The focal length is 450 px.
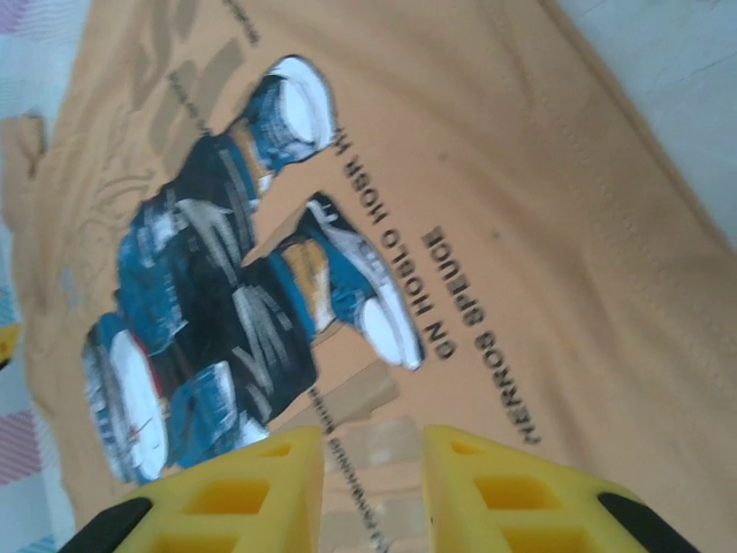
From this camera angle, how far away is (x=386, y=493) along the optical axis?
0.19 metres

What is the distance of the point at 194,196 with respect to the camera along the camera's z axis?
257 millimetres

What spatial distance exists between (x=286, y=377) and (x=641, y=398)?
0.15 meters

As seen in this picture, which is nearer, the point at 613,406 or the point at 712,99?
the point at 712,99

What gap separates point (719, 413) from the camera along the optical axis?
0.366 ft

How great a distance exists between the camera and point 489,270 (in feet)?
0.48

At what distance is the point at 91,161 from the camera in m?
0.35

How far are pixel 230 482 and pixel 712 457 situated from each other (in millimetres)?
118

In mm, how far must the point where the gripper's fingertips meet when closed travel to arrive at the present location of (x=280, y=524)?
37

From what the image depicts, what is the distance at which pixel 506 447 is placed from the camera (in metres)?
0.08

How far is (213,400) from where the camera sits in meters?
0.27

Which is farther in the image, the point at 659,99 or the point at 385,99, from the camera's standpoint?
the point at 385,99

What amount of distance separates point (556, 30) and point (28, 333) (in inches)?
24.70

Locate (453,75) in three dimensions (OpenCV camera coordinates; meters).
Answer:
(0.029, -0.066, 0.147)

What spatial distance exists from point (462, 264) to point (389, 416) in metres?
0.07

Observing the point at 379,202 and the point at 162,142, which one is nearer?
the point at 379,202

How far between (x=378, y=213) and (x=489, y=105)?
0.182 feet

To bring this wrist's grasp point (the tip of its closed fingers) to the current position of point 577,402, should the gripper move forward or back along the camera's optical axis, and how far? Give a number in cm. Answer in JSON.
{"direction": "forward", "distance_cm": 4.0}

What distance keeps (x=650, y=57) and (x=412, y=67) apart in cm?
7.2

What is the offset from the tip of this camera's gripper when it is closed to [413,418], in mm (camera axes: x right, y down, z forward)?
(18, 19, 81)

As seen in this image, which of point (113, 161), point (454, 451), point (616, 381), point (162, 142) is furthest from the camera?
point (113, 161)

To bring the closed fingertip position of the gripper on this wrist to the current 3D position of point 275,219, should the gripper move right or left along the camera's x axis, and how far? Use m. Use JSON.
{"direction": "left", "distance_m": 0.042}

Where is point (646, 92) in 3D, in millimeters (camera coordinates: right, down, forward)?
(72, -47, 113)

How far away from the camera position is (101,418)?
1.316 ft

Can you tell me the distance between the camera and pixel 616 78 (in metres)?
0.12

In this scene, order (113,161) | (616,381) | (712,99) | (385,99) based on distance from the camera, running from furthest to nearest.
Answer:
(113,161), (385,99), (616,381), (712,99)

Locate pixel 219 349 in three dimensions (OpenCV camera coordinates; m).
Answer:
(-0.082, 0.041, 0.258)
